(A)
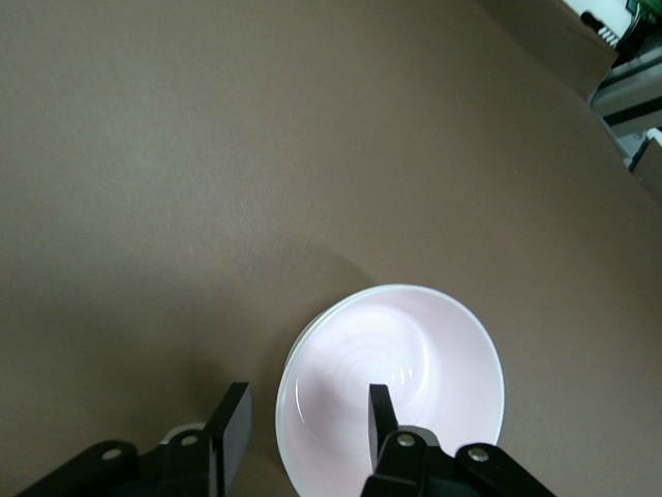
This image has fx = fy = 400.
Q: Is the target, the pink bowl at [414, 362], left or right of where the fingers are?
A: Right
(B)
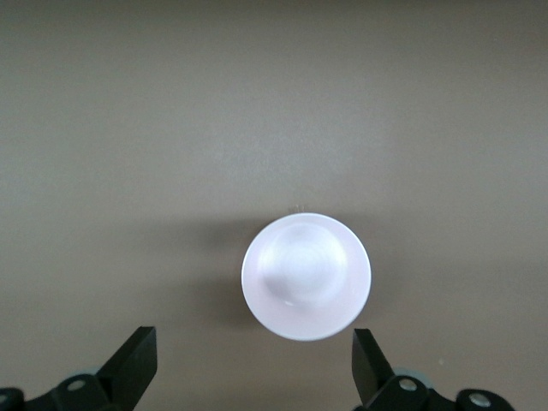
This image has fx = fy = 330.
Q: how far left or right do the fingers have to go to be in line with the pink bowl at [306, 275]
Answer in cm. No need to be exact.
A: 4 cm to the right
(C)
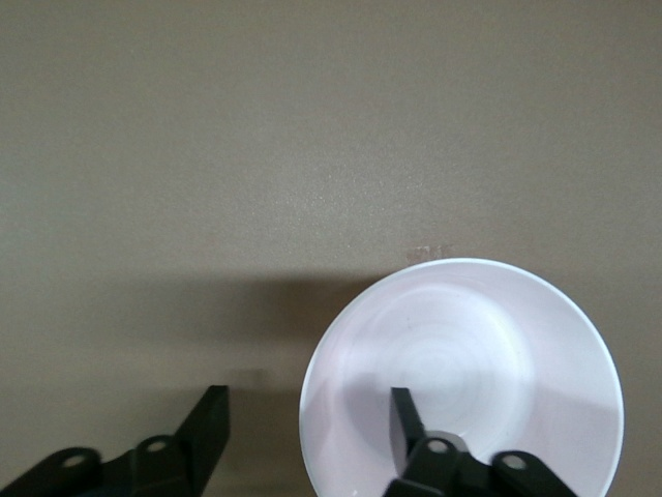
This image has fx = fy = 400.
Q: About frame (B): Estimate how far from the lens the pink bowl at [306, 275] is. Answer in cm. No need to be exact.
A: 35 cm
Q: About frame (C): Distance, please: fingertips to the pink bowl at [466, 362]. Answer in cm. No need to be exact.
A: 8 cm
